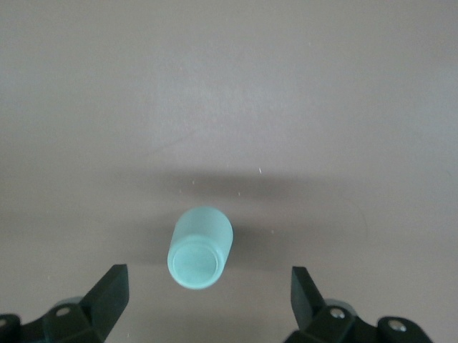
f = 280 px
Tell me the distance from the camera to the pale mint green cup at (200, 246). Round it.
26cm.
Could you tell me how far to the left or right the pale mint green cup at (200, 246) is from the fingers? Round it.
Left by 2cm.
